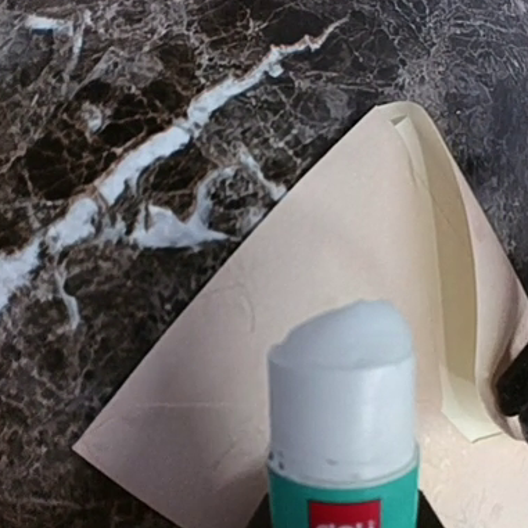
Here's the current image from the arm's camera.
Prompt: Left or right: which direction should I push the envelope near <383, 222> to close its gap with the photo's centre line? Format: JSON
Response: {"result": "left"}

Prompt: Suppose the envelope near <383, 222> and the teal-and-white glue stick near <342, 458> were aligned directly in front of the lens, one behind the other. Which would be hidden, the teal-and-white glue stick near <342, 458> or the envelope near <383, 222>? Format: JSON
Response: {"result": "the envelope"}

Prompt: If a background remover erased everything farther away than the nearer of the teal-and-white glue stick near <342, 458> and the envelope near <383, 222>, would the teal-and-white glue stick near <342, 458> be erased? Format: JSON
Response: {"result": "no"}

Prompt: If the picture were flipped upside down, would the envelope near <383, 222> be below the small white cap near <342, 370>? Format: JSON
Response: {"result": "yes"}

